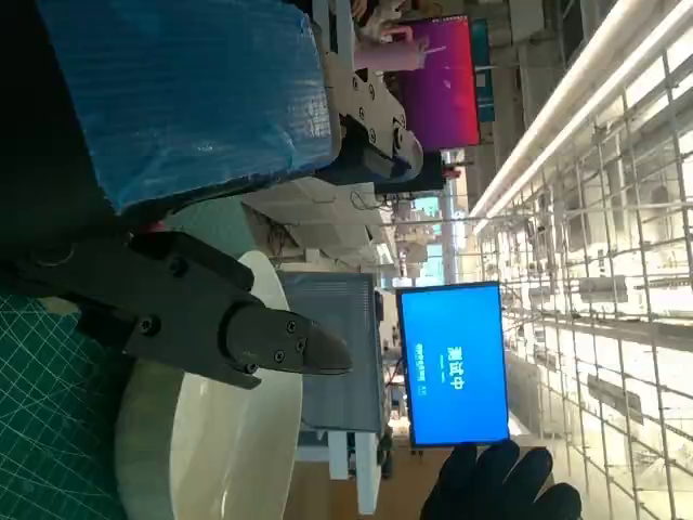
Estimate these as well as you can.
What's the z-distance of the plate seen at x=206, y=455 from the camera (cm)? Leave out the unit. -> 36.6
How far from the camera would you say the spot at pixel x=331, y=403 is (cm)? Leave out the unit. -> 117.6
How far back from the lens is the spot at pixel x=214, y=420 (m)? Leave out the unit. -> 0.386
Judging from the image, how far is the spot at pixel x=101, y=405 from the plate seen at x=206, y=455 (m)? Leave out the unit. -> 0.143
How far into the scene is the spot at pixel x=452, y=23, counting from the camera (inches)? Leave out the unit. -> 62.1
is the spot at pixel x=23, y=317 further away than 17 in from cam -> nope
